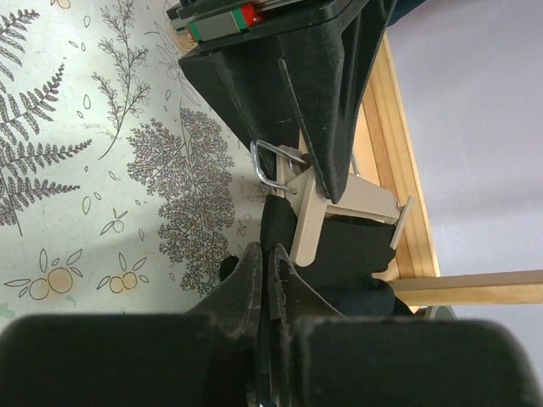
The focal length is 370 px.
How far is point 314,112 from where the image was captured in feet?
0.45

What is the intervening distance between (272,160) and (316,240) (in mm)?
43

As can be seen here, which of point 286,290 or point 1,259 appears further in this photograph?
point 1,259

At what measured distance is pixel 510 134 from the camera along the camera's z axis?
497 mm

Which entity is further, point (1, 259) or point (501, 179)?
point (501, 179)

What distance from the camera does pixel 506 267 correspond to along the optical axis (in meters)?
0.55

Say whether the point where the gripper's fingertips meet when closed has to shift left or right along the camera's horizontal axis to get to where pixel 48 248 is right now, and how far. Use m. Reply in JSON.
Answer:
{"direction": "left", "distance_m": 0.107}

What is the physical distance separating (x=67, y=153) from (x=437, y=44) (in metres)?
0.52

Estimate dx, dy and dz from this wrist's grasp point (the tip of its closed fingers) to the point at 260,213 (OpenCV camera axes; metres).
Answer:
(-0.007, -0.011, 0.153)

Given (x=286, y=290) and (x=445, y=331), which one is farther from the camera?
(x=286, y=290)

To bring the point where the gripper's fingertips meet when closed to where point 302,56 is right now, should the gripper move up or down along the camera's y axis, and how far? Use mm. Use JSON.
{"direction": "up", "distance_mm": 68}

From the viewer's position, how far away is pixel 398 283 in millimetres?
376

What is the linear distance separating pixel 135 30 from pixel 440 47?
44.6 cm

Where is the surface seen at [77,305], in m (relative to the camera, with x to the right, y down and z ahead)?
(-0.098, 0.052, 0.184)

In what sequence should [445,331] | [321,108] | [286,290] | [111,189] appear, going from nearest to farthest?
[445,331] < [286,290] < [321,108] < [111,189]

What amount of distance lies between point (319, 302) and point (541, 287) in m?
0.28

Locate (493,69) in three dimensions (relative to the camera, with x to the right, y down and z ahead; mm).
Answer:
(296, -179, 491)

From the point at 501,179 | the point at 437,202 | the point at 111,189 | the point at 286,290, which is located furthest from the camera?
the point at 437,202

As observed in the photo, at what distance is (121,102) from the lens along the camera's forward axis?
22.5 centimetres

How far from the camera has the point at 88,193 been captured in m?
0.20

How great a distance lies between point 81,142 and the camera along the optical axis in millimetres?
201

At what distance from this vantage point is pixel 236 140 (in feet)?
0.97

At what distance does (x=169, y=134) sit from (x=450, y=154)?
0.45 meters

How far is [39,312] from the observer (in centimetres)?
17.0

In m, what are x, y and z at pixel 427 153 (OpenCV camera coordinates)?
(0.239, -0.077, 0.567)

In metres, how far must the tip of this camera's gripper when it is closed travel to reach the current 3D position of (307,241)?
0.03

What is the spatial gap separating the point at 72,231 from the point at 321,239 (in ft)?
0.42
